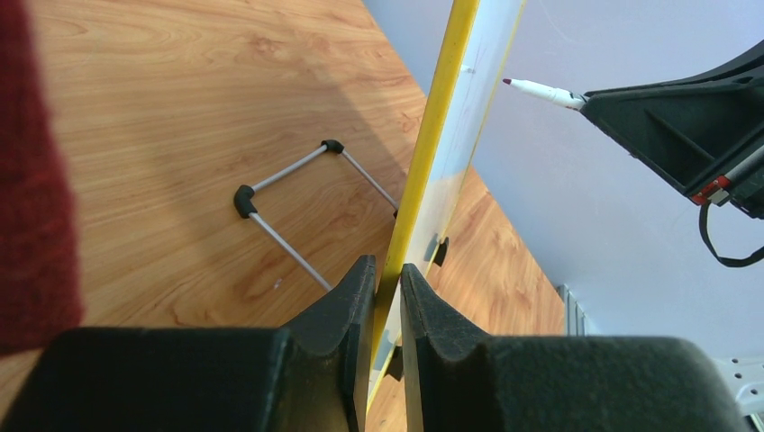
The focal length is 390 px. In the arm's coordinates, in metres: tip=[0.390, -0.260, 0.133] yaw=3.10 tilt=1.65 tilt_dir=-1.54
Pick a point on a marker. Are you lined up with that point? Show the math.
Marker: pixel (566, 99)
Going straight down, the gripper lands at: (387, 268)
Error right in the image ≈ 0.078 m
Error up in the image ≈ 0.136 m
Image right, in the arm's axes = (cos(yaw), sin(yaw)) = (cos(3.10), sin(3.10)) = (-0.999, 0.042)
Image up, in the arm's axes = (-sin(yaw), cos(yaw)) = (-0.042, -0.999)
Move = error right × image right + error up × image up = 0.078 × (-0.999, 0.042) + 0.136 × (-0.042, -0.999) = (-0.084, -0.133) m
Goal = tip + move = (0.390, -0.260) + (-0.084, -0.133) = (0.306, -0.393) m
Distance to move = √((-0.084)² + (-0.133)²) = 0.157 m
Lined up (within 0.02 m)? 0.157 ≥ 0.02, so no
